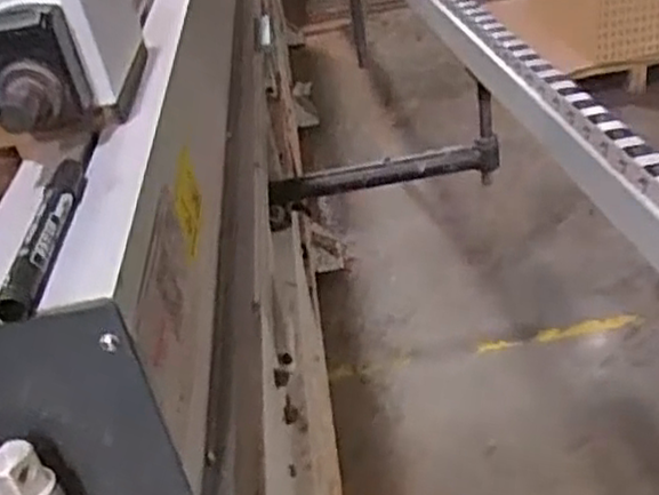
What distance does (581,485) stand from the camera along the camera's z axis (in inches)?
66.16

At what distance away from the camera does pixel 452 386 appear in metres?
2.163

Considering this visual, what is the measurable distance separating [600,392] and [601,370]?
0.134 metres

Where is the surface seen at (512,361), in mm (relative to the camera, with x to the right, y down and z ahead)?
(482, 301, 2123)

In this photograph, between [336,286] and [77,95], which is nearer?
[77,95]

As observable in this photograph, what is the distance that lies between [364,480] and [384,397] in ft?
0.879

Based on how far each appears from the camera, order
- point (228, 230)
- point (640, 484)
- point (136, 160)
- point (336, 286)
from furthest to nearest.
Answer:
point (336, 286) → point (640, 484) → point (228, 230) → point (136, 160)

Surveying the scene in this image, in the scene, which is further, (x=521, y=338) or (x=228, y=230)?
(x=521, y=338)

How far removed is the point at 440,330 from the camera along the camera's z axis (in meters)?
2.310

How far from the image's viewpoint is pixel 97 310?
358 millimetres

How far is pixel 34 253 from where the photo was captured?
1.238 feet

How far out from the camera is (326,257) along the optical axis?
8.590 feet

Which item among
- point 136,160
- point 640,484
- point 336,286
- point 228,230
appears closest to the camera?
point 136,160

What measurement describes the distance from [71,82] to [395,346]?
1838mm

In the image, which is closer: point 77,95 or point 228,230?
point 77,95

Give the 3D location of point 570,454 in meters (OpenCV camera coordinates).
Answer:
(0.528, 0.453, 1.753)

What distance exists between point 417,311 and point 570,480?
811 millimetres

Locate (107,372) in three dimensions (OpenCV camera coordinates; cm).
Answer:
(-10.1, 5.7, 37.6)

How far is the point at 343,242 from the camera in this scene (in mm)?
2754

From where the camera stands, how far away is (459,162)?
1.629 meters

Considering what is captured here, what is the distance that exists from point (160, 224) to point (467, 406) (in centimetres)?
175.1

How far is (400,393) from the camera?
217.9 centimetres

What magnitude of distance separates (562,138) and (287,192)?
0.642 metres
